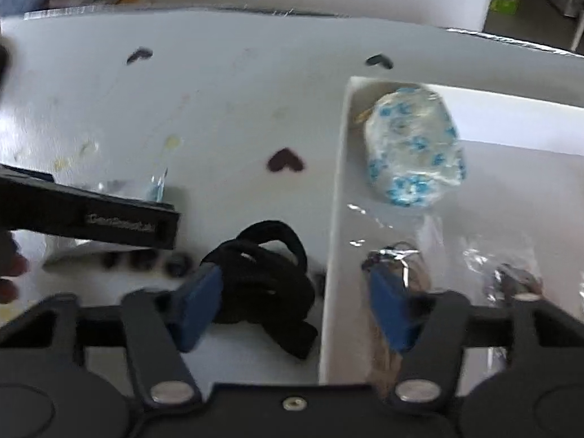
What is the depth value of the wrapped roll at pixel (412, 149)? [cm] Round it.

27 centimetres

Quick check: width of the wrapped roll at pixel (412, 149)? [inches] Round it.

3 inches

